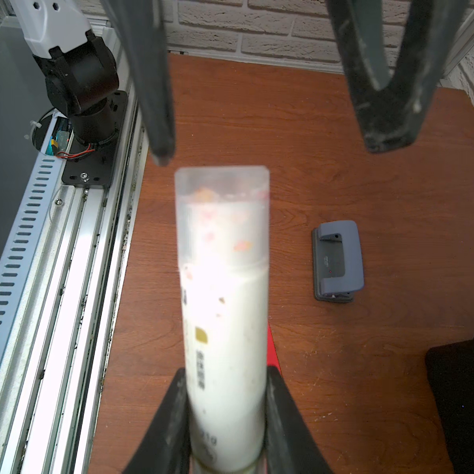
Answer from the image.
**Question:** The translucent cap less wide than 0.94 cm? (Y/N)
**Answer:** N

